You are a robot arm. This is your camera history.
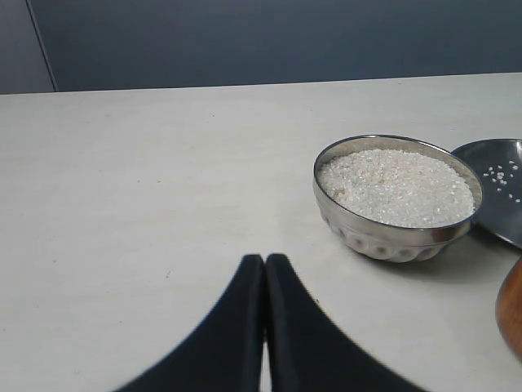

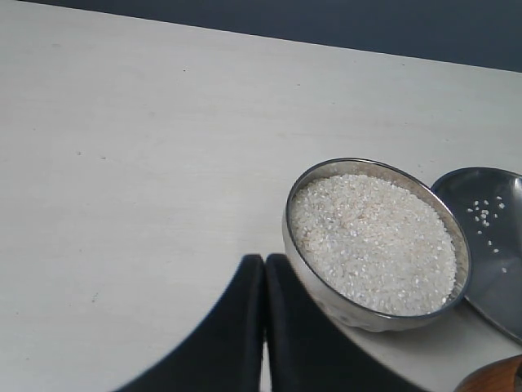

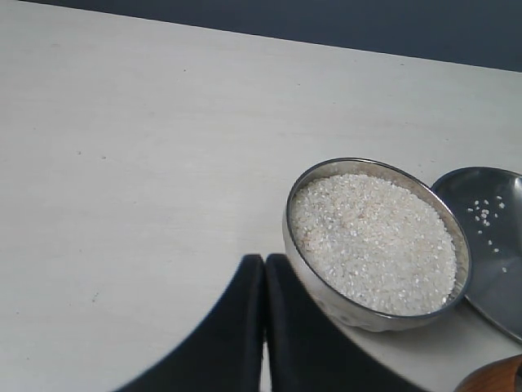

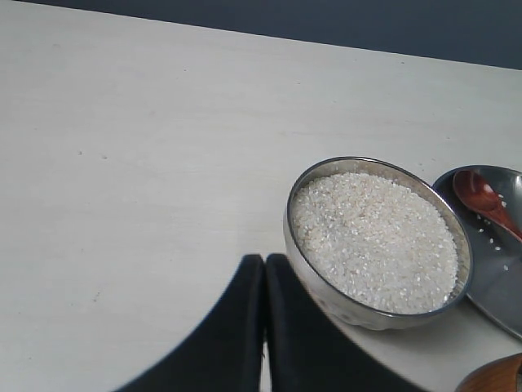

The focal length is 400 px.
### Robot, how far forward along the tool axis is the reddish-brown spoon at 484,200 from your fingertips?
~26.4 cm

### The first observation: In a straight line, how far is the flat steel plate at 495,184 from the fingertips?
~39.1 cm

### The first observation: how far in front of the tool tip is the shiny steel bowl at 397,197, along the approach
~20.4 cm

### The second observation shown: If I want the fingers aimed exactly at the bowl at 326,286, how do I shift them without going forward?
3.9 cm to the right; 7.5 cm down

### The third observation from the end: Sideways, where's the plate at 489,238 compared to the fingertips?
21.4 cm to the right

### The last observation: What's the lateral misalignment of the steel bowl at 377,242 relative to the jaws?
8.4 cm to the right

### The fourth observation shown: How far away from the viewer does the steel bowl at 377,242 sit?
~29.5 cm

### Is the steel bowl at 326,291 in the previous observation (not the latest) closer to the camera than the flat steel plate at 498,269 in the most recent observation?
yep

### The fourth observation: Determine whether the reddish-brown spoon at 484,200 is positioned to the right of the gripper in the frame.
yep

